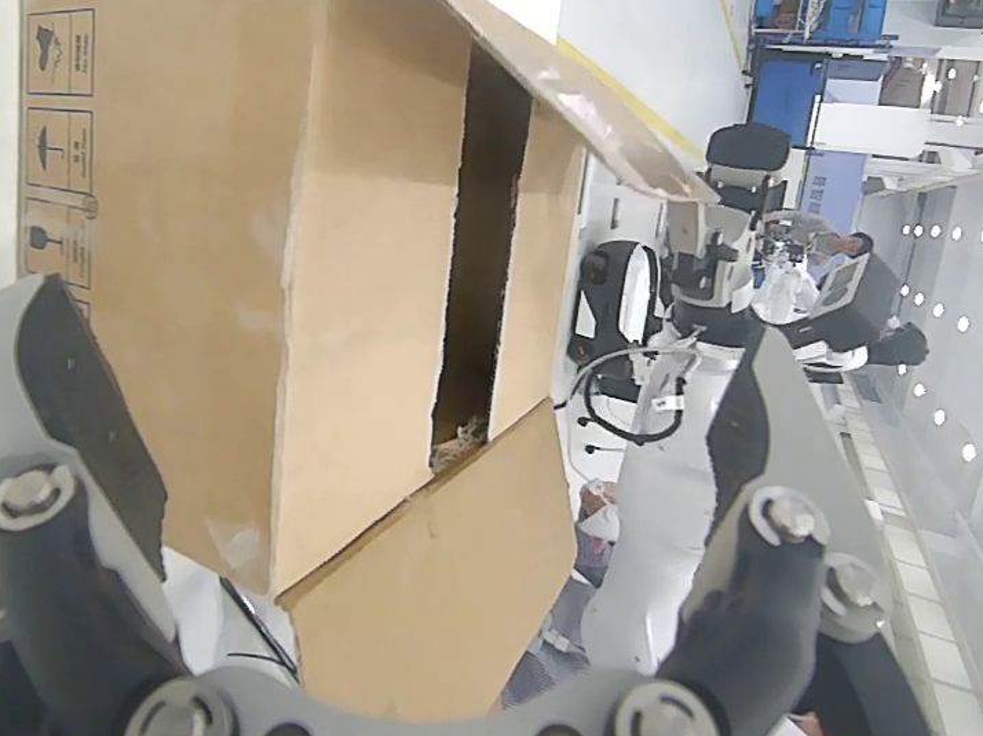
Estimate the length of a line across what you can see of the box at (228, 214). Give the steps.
True size ≈ 37.9 cm
Edges: (24, 72), (555, 441)
Size in pixels = √((555 − 24)² + (441 − 72)²) = 647 px
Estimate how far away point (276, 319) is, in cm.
21.8
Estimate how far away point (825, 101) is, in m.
6.962
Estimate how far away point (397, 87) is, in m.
0.244
